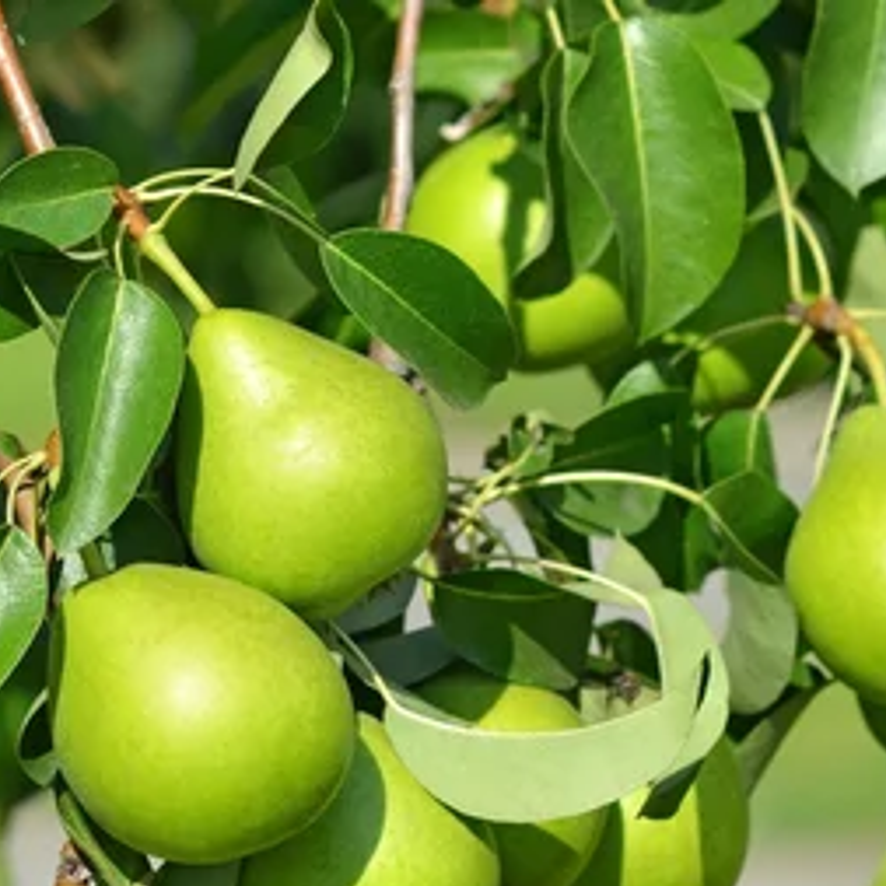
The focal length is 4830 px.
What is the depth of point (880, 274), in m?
1.521
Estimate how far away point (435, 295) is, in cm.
123.5
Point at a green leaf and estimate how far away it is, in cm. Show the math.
Pixel: (576, 751)
Opposite edges: (425, 786), (726, 681)
Size in pixels = sqrt((726 - 425)^2 + (786 - 681)^2) = 319 px
Physical size ≈ 7.9 cm
Distance from the camera = focal length * physical size / size in pixels = 4830 * 7.9 / 319 = 119.6 cm
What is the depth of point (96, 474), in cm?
115.0
